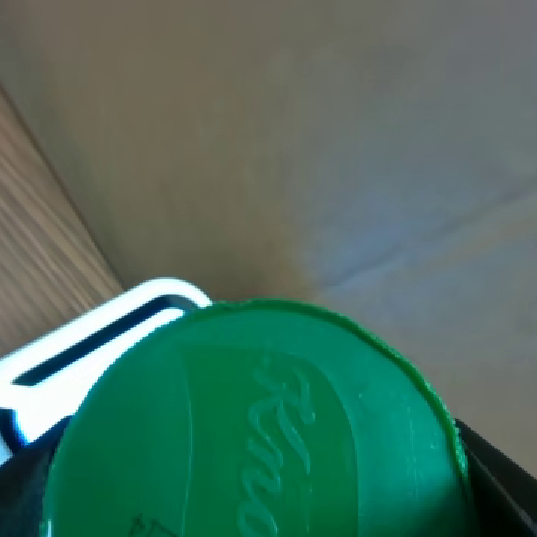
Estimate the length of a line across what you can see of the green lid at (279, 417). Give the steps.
Actual size ~ 5.6 cm
Opposite edges: (73, 419), (450, 417)
Size in pixels = sqrt((450 - 73)**2 + (419 - 417)**2) = 377 px
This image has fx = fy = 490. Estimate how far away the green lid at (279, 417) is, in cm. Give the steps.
Distance = focal length * actual size / size in pixels = 490 * 5.6 / 377 = 7.3 cm
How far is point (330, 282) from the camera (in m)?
0.223
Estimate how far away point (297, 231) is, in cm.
22.4
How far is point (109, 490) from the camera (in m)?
0.066
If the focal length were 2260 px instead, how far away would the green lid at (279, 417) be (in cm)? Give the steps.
Distance = focal length * actual size / size in pixels = 2260 * 5.6 / 377 = 33.6 cm
